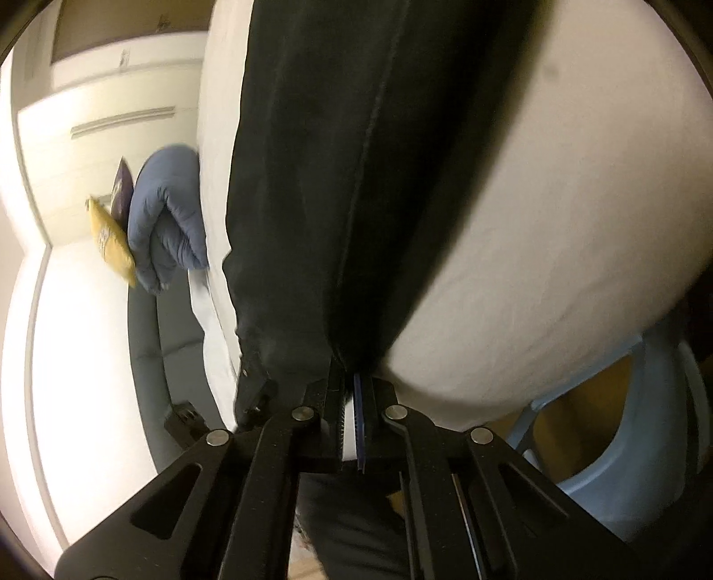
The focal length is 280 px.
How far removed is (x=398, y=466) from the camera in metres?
0.066

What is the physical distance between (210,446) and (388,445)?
0.163ft

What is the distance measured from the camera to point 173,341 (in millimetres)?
1663

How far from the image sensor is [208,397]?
1.558 metres

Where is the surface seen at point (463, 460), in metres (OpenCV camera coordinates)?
(0.029, 0.044, 0.061)

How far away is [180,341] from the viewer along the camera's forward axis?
167.7 centimetres

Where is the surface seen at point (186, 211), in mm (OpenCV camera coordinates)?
(-690, -357, 944)

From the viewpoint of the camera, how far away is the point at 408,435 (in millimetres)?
68

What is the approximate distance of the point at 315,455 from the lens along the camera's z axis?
0.065 m

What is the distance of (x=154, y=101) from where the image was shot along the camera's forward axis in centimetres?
156.5

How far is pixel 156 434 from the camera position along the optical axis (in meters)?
1.296

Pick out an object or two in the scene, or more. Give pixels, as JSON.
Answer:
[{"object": "pants", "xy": [357, 179]}, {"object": "bed", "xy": [557, 246]}, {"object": "light blue plastic stool", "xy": [624, 424]}, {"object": "yellow pillow", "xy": [108, 236]}]
